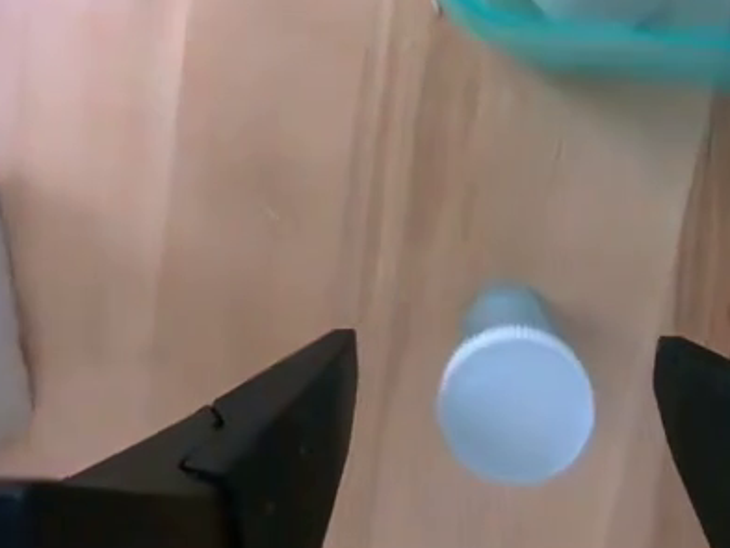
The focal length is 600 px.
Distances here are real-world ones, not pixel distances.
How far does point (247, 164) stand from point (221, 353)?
0.171 ft

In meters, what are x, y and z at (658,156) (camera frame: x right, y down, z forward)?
(0.072, -0.029, 0.139)

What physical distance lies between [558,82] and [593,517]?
115 mm

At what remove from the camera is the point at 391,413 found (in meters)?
0.16

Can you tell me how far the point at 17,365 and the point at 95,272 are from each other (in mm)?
36

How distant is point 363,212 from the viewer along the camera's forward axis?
157 millimetres

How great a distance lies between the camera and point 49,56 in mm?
170

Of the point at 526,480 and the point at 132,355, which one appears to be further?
the point at 132,355

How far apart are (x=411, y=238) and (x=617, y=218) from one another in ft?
0.17

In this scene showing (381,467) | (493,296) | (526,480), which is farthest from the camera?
(381,467)

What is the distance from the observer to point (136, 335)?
6.98 inches

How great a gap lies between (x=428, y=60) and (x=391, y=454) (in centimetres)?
10.4

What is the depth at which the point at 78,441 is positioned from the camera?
187 mm

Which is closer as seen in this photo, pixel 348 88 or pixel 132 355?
pixel 348 88

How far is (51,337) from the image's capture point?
0.18 metres

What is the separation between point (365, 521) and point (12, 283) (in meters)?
0.12

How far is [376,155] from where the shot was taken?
0.15m

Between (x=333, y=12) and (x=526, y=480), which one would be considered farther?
(x=333, y=12)

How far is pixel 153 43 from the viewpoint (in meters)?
0.16

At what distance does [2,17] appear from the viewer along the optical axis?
0.17 meters

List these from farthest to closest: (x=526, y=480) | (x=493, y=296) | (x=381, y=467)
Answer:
1. (x=381, y=467)
2. (x=493, y=296)
3. (x=526, y=480)

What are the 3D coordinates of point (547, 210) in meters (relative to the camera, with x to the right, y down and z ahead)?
(0.046, -0.016, 0.147)

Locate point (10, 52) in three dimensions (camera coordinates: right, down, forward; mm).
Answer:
(-92, -58, 172)
